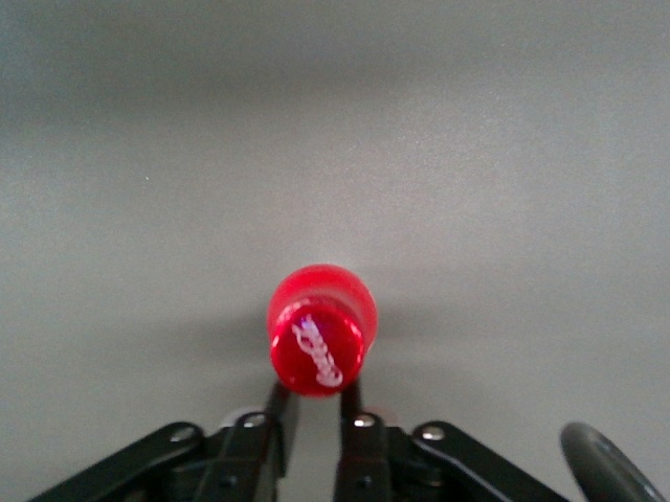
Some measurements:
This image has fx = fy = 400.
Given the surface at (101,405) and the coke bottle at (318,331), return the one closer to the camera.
The coke bottle at (318,331)

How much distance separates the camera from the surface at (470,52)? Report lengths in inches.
11.1 inches

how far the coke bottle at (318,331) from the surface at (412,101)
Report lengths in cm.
20.3 centimetres

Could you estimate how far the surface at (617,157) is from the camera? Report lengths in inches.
11.2 inches

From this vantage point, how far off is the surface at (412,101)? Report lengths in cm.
28.4 centimetres

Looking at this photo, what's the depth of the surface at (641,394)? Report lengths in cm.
29.4 centimetres

